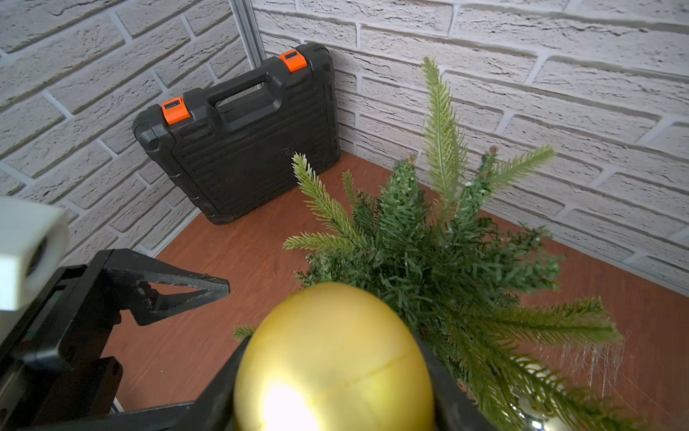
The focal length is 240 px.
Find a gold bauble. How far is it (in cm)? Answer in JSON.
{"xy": [333, 370], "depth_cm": 6.7}
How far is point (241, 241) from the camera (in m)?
0.572
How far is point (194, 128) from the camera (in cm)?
41.6
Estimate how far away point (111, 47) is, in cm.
43.5
